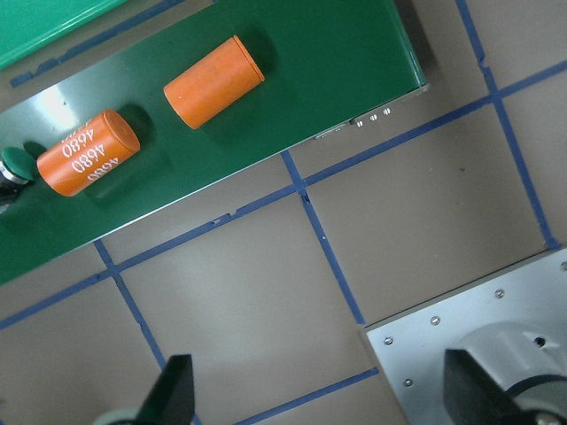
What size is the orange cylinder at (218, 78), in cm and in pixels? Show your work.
True size: about 8.1 cm
Endpoints: (175, 110), (250, 57)
Size in pixels = sqrt((250 - 175)^2 + (110 - 57)^2) = 92 px
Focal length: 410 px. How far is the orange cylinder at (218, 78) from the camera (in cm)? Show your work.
Depth = focal length * true size / size in pixels = 410 * 8.1 / 92 = 36.1 cm
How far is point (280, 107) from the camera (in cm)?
38.9
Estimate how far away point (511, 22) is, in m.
0.439
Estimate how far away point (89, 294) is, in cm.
49.8
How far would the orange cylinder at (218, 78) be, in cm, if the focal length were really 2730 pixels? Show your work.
Depth = focal length * true size / size in pixels = 2730 * 8.1 / 92 = 240.4 cm
